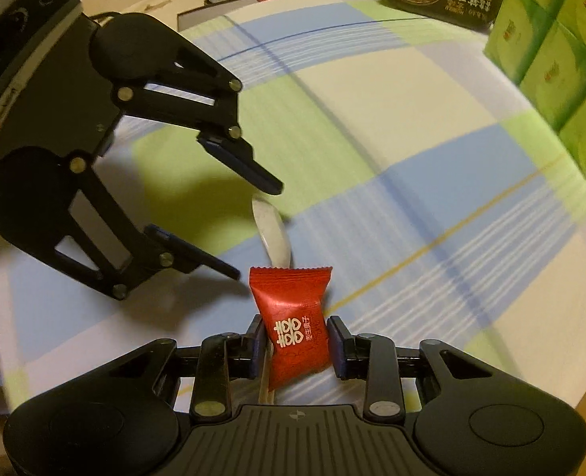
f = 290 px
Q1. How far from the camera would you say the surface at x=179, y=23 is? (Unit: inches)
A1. 26.3 in

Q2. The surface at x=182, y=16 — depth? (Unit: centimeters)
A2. 66.0 cm

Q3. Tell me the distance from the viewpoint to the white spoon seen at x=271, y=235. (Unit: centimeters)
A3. 17.9 cm

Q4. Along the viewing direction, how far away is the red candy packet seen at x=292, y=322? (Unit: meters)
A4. 0.128 m

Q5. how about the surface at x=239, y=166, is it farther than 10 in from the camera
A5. Nope

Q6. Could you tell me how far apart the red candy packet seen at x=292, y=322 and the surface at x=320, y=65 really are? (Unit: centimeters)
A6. 26.3 cm

